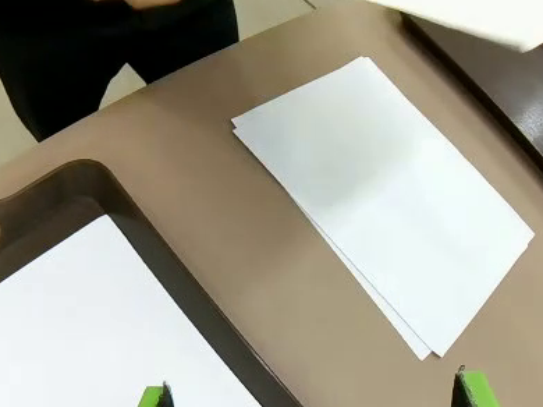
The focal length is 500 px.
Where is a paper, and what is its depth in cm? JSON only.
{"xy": [432, 236], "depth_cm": 50.2}
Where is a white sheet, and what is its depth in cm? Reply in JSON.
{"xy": [39, 371], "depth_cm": 34.3}
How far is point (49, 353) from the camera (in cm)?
35.1
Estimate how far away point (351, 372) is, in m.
0.419
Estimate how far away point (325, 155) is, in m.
0.502
